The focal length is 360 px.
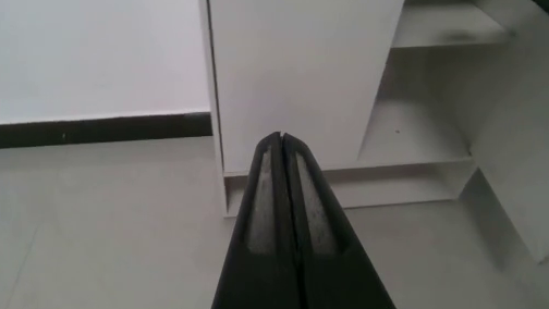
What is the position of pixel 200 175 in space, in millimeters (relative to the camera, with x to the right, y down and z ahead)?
(-151, 43, 713)

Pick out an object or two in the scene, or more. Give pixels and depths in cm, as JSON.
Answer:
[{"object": "grey floor tiles", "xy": [69, 244], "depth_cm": 59.2}]

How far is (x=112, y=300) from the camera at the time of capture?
530 mm

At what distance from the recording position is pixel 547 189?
0.478 metres

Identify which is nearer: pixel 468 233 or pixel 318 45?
pixel 318 45

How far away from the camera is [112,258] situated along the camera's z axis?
579mm

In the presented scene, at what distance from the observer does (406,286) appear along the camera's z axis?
58.3 centimetres

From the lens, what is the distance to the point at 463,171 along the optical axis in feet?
2.129

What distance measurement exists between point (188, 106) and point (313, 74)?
1.200 ft

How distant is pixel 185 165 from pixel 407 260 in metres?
0.454

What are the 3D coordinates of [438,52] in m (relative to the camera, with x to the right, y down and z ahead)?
(0.310, -0.193, 0.696)

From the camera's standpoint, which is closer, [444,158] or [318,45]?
[318,45]

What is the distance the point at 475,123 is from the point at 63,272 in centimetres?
71.8

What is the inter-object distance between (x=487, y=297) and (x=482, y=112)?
29.5cm

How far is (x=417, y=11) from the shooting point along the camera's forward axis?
22.89 inches

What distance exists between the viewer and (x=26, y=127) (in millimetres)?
701

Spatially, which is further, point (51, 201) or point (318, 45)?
point (51, 201)

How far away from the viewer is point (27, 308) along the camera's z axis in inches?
20.23
